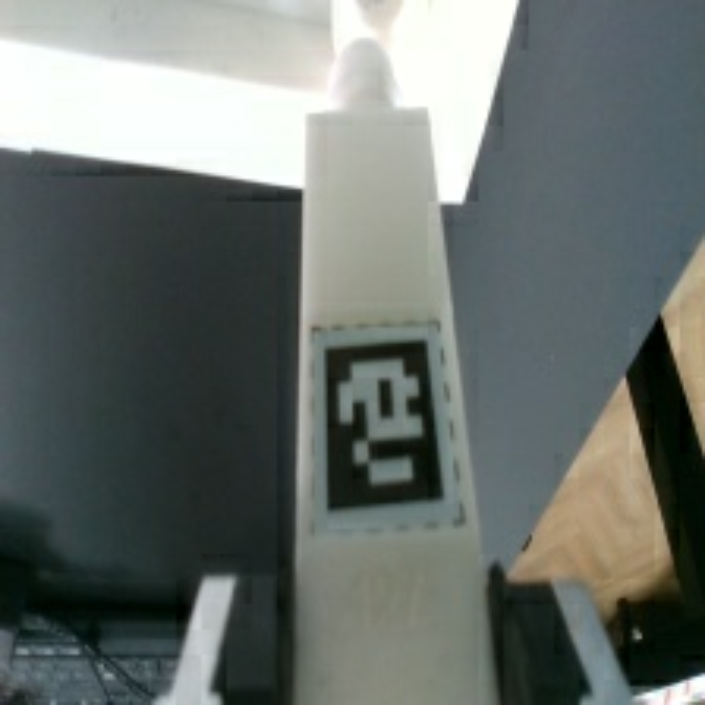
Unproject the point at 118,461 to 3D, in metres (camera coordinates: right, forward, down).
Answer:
(-0.165, 0.345, 0.044)

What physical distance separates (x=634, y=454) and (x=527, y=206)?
56.90 inches

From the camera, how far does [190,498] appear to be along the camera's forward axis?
375 millimetres

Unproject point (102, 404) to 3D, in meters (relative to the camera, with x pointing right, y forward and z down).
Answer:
(-0.161, 0.314, 0.020)

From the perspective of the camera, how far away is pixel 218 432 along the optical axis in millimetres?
337

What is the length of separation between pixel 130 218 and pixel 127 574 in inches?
9.70

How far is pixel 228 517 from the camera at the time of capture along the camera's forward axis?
392mm

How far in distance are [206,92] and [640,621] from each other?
7.770 ft

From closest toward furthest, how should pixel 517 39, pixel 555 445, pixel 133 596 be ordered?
pixel 517 39, pixel 555 445, pixel 133 596

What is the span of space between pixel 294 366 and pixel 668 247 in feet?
0.717

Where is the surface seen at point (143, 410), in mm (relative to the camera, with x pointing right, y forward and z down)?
(-138, 320, 23)

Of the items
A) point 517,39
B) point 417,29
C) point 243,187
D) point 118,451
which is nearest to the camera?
point 417,29

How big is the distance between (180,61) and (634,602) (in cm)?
227.1

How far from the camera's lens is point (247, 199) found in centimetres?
24.5

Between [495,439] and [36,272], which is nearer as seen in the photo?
[36,272]

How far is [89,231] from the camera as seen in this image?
24.8cm

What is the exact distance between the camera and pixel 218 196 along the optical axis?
24.3 cm

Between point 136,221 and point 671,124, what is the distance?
0.858 feet

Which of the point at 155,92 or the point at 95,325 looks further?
the point at 95,325

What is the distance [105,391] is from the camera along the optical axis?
12.12 inches

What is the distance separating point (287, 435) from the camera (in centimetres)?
34.4

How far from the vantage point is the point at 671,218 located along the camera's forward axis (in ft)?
0.883
